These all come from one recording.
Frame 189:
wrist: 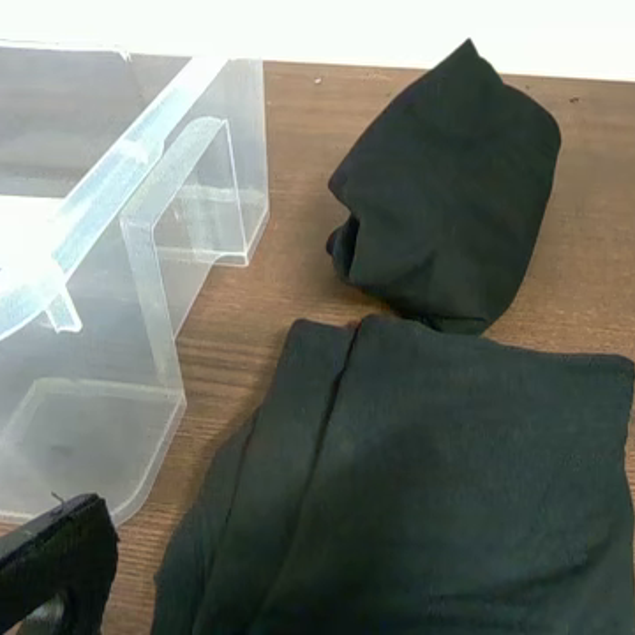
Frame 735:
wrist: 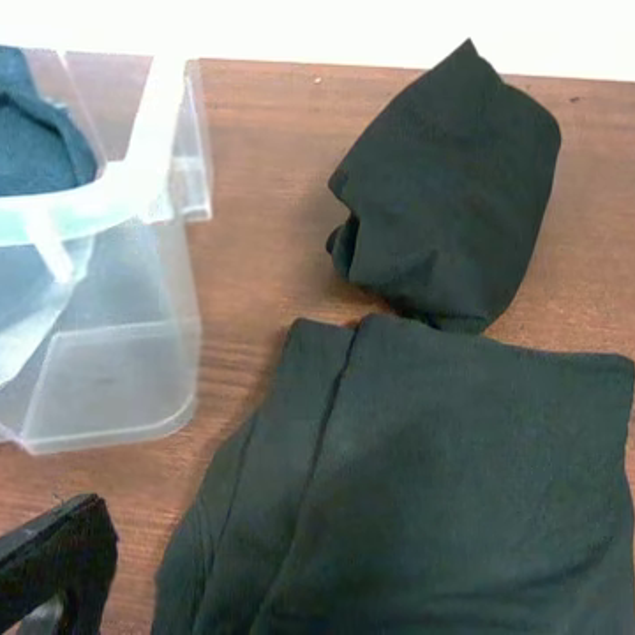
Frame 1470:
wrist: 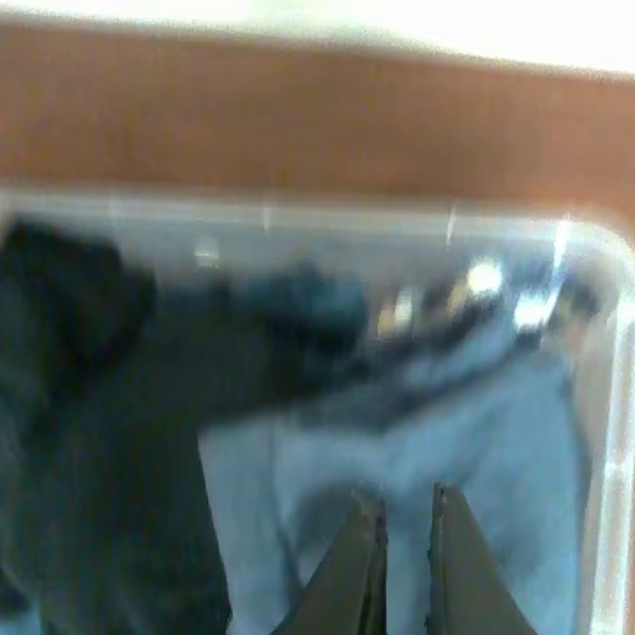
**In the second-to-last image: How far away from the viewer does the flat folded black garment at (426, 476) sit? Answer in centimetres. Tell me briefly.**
22.8 centimetres or so.

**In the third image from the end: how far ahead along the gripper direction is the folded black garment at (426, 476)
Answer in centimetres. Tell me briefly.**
Close to 10.9 centimetres.

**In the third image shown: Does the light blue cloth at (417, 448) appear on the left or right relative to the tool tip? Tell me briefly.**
Right, as far as I can tell.

